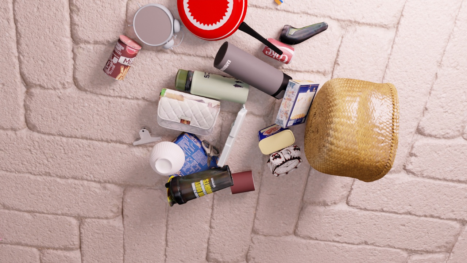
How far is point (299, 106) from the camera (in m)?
1.036
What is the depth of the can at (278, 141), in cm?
112.3
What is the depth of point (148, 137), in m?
1.122
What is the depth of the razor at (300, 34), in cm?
101.8
